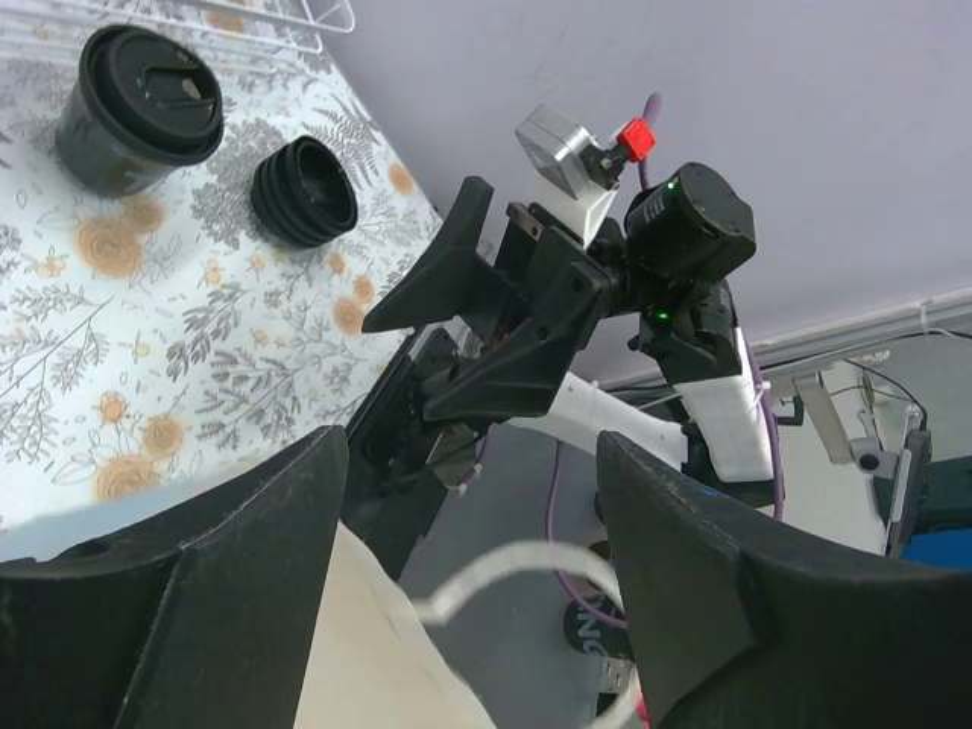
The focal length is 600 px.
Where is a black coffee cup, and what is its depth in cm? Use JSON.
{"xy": [143, 113], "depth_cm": 35.6}
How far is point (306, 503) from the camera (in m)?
0.12
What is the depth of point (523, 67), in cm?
65.5
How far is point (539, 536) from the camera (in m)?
0.76
